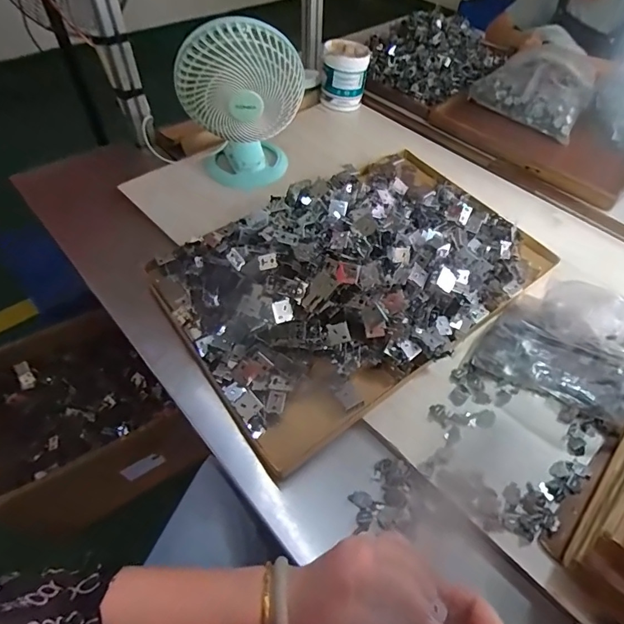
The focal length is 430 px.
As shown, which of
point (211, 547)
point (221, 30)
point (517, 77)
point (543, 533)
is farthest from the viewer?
point (517, 77)

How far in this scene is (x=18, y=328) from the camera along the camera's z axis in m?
1.625

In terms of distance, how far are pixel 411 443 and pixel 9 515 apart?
2.965 ft

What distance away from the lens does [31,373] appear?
46.31 inches

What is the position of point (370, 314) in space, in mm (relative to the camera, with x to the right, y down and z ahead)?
(84, 3, 599)

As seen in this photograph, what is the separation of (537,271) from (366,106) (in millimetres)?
710

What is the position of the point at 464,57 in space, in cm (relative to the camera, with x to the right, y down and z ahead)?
(43.7, -72.4, 116.9)

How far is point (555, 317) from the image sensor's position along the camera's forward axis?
626mm

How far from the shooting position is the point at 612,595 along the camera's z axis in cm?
46.9

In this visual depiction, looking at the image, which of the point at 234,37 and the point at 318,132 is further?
the point at 318,132

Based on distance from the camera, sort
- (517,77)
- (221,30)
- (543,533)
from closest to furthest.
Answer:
1. (543,533)
2. (221,30)
3. (517,77)

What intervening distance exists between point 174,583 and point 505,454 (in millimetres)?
438

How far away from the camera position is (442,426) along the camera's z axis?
0.605 m

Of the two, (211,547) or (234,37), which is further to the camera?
(234,37)

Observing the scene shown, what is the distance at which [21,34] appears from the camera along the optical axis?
1938 mm

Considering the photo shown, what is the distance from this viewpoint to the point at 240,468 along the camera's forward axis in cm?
58.5

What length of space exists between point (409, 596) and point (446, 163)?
98.0cm

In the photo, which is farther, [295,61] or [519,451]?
[295,61]

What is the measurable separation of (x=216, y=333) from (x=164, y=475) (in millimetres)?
809

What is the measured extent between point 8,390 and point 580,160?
1.639 metres

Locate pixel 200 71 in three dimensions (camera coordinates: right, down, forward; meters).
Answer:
(-0.185, -0.403, 0.717)

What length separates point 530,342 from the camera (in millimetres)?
632

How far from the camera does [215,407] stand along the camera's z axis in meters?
0.622
